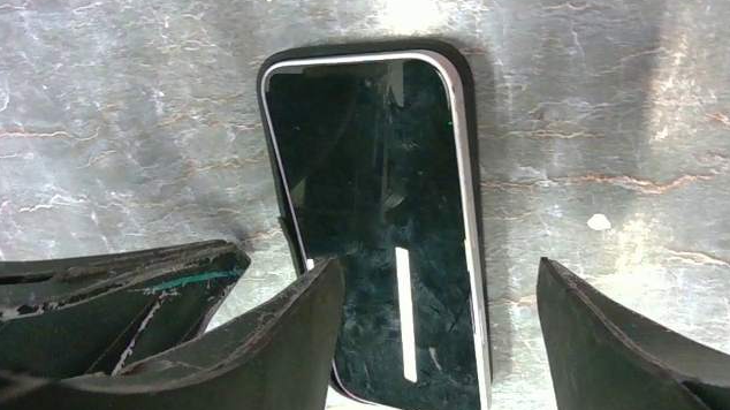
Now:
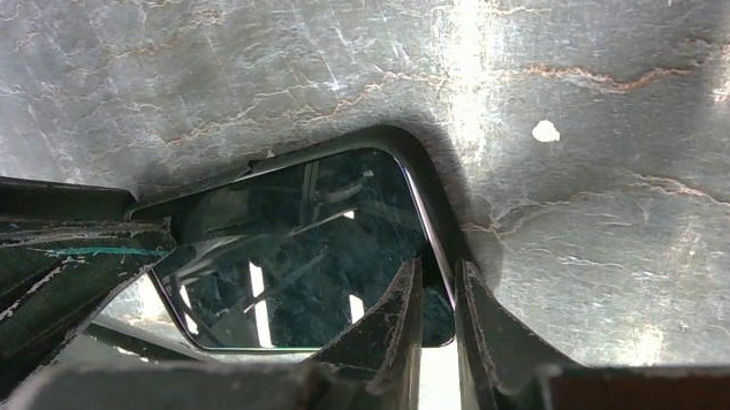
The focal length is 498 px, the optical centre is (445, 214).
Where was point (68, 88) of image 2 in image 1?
[140, 196]
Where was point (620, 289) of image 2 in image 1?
hidden
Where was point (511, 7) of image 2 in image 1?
[572, 133]
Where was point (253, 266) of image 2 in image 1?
hidden
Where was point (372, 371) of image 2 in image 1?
on the gripper
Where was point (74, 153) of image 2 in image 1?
hidden
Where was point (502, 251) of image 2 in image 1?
hidden
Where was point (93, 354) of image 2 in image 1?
out of view
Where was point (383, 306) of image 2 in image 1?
on the gripper
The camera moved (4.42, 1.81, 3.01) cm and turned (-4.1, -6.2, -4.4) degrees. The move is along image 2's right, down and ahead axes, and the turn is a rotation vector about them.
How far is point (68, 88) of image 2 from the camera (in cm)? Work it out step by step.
Match in image 1: (140, 196)
Lens distortion: small
Without the rotation = (140, 196) rotated by (4.1, 6.2, 4.4) degrees = (211, 142)
Shift in x = 211 - 68 = 143 px
Pixels from centre = 211 - 445 = -234 px
Depth = (focal length * move right - pixels from centre * move ahead) / shift = (498 * 4.42 - (-234) * 3.01) / 143 = (2201.16 - (-704.34)) / 143 = 2905.5 / 143 = 20.3 cm
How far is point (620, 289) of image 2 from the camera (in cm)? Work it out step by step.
Match in image 1: hidden, so can't triangulate
Depth by eye ≈ 14.9 cm
